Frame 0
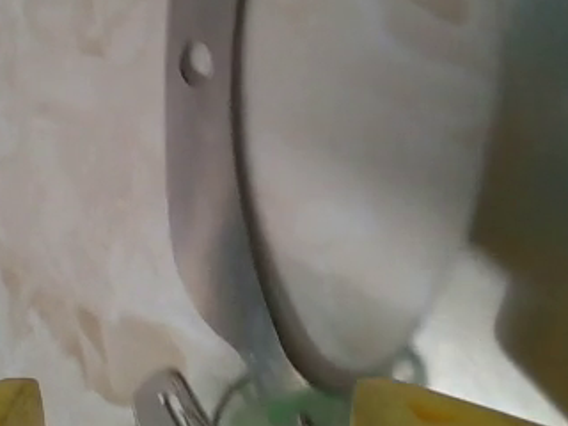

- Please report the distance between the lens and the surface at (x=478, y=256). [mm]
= 115
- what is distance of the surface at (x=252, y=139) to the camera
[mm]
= 138
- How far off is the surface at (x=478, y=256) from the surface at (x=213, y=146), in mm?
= 57
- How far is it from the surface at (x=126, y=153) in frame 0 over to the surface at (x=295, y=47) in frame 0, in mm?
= 52
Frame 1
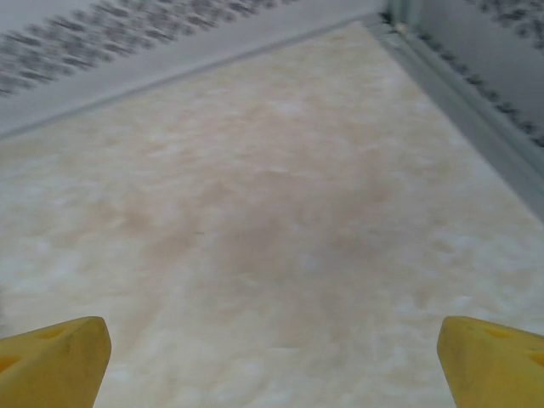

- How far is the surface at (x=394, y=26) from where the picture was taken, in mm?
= 495
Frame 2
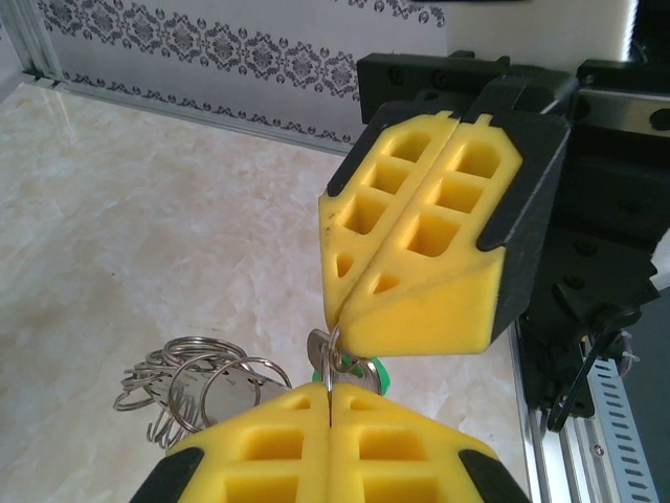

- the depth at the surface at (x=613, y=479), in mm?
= 391
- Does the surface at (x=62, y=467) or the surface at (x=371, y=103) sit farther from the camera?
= surface at (x=62, y=467)
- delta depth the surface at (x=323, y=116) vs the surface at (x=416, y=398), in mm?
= 262
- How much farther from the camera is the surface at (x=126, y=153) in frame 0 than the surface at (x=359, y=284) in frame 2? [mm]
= 65
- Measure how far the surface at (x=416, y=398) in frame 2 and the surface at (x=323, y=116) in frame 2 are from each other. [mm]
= 461
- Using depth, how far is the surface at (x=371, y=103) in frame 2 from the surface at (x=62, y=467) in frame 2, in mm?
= 368
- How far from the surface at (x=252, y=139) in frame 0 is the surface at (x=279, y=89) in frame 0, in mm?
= 12
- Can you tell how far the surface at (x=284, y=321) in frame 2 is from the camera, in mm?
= 435
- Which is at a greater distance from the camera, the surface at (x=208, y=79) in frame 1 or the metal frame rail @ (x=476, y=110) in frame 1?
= surface at (x=208, y=79) in frame 1
